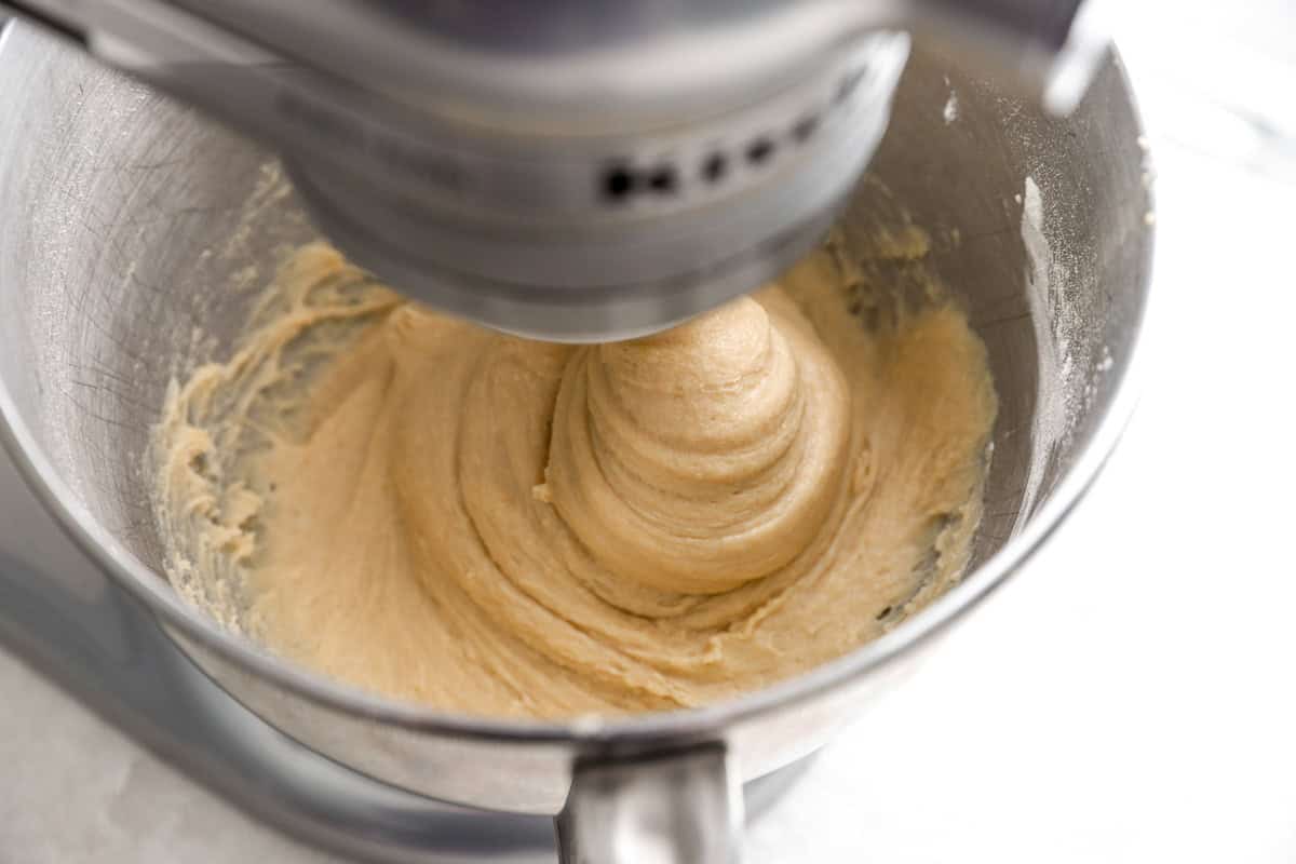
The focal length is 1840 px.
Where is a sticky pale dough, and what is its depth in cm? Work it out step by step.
Position in the image: (570, 491)
Opposite edges: (162, 504), (979, 478)
Size in the image = sqrt((979 - 162)^2 + (504 - 478)^2) = 817 px
Real size: about 17.5 cm
Distance = focal length * real size / size in the image = 1840 * 17.5 / 817 = 39.4 cm
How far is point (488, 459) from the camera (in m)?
0.41
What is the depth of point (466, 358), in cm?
42.1
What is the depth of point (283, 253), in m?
0.42
